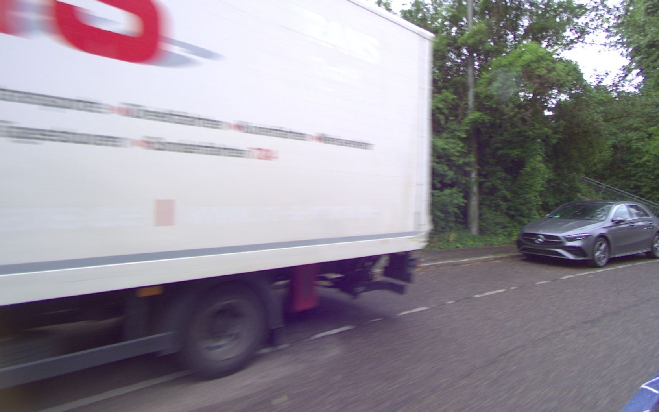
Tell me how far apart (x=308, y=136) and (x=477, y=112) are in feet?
32.5

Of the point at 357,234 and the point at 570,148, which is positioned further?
the point at 570,148

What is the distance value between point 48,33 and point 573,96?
13384 mm

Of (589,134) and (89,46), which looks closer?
(89,46)

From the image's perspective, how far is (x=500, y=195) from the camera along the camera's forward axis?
13063 mm

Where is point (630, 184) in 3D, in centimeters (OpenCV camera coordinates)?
(1521, -103, 1929)

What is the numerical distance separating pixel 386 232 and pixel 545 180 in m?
11.9

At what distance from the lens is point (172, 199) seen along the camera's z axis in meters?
2.73

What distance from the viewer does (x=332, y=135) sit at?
3627mm

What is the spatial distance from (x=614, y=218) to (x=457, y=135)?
4833mm

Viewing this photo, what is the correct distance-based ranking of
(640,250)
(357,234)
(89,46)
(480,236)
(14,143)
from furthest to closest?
1. (480,236)
2. (640,250)
3. (357,234)
4. (89,46)
5. (14,143)

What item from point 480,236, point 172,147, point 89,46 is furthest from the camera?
point 480,236

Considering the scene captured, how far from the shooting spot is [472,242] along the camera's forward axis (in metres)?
11.7

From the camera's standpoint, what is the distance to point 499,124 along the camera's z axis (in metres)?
14.9

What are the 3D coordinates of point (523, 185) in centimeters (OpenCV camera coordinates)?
(686, -69, 1356)

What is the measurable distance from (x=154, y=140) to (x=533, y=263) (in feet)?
27.8

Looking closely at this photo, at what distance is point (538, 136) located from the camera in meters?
12.2

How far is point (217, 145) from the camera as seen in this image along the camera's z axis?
2.86m

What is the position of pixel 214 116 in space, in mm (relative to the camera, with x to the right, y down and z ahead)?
(-849, -637, 2901)

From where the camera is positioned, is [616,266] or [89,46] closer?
[89,46]

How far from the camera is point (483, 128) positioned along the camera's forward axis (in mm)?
14460

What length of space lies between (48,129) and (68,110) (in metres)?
0.17

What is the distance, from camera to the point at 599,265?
8.39 metres
